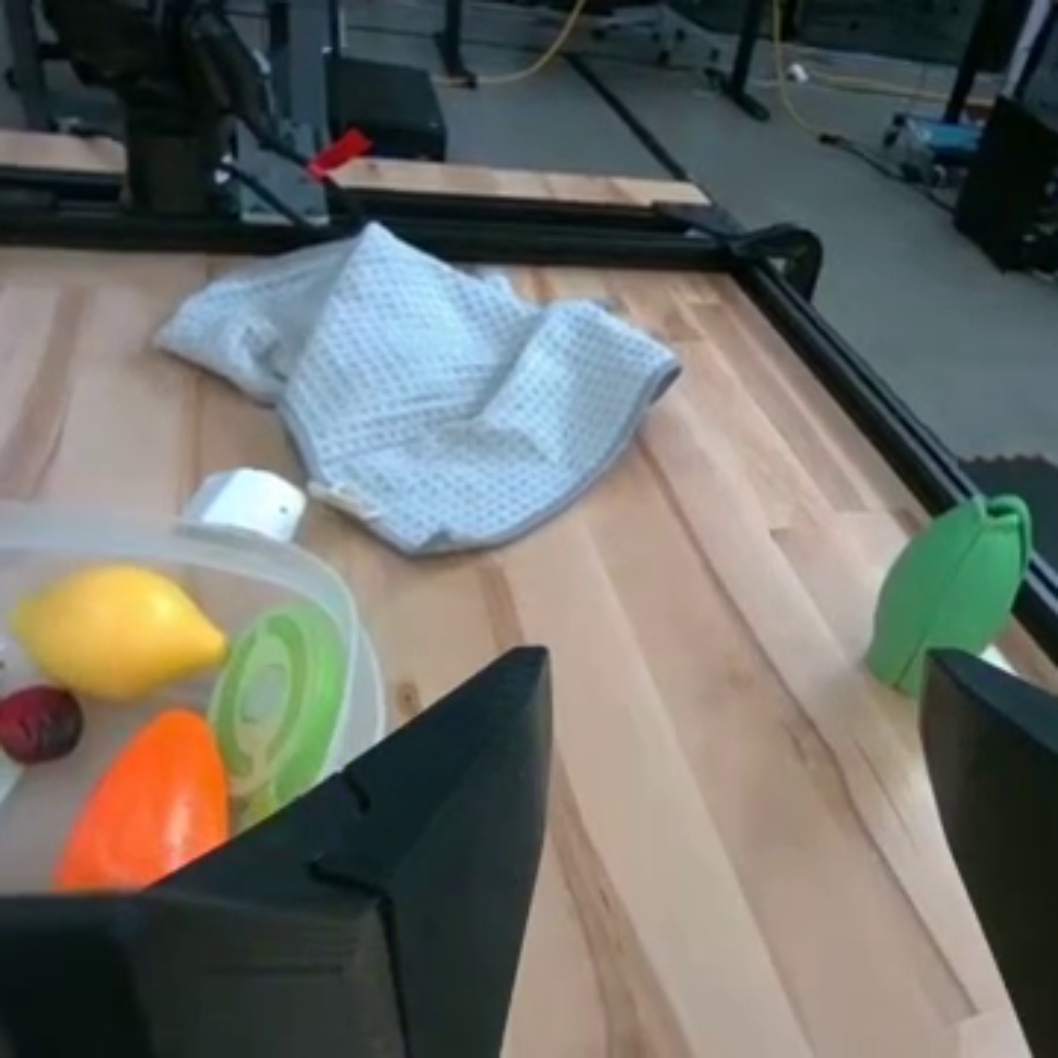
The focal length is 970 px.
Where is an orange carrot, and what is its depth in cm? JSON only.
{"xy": [157, 812], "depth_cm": 24.6}
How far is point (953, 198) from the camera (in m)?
4.069
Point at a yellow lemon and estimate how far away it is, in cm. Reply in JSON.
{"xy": [119, 633], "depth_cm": 29.6}
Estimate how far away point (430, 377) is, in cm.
47.9
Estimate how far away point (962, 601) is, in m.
0.369
